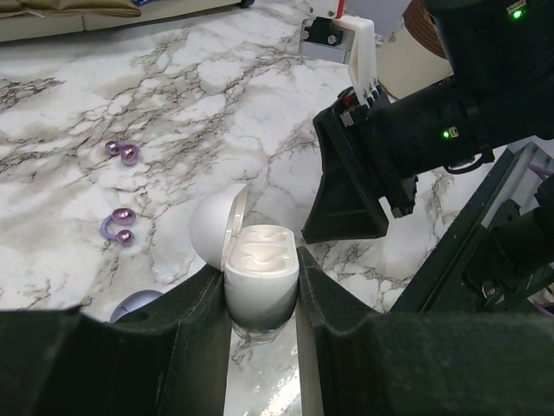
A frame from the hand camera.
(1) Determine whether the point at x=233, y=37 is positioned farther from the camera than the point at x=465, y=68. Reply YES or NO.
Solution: YES
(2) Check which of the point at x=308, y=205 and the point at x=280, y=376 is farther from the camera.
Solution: The point at x=308, y=205
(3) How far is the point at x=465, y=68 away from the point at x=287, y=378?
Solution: 24.0 cm
